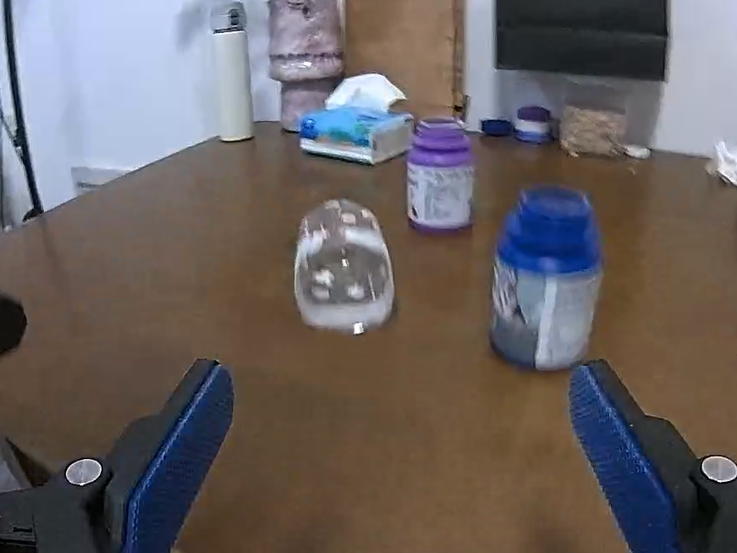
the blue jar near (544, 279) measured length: 4.2 in
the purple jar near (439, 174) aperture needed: 2.4 in
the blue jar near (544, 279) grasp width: 2.4 in
